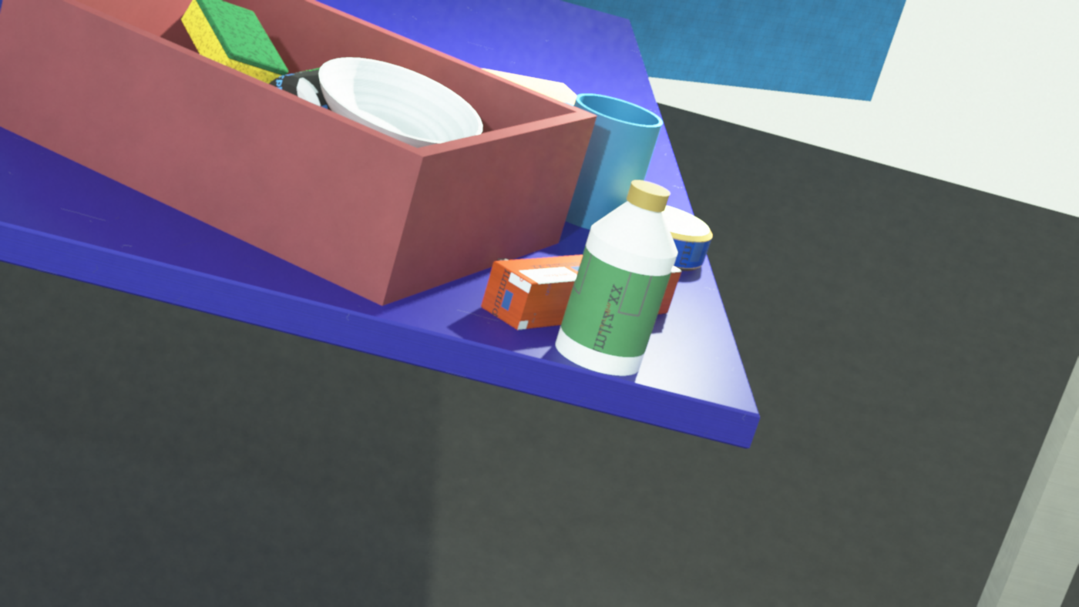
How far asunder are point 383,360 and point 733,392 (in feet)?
7.215

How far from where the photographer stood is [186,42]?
1795 millimetres

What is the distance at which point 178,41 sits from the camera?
1783mm

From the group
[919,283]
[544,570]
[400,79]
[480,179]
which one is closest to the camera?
[480,179]

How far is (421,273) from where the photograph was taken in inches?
59.03

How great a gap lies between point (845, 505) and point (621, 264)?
229.1 cm

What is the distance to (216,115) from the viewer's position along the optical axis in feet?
4.915

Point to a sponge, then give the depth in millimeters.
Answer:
(233, 38), 1609 millimeters

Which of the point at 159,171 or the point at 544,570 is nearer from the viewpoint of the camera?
the point at 159,171

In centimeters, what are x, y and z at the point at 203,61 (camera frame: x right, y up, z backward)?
(-25.6, 18.5, -149.6)

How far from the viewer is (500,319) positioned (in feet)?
4.940

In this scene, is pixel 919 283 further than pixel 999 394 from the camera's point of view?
Yes

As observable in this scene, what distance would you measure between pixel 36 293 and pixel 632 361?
88.36 inches

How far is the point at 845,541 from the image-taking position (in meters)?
3.480

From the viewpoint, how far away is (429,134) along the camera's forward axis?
1634mm

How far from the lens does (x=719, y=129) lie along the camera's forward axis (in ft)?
20.260

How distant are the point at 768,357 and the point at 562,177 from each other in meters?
2.660

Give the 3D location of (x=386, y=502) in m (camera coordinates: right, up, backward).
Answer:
(-0.243, -0.317, -3.115)
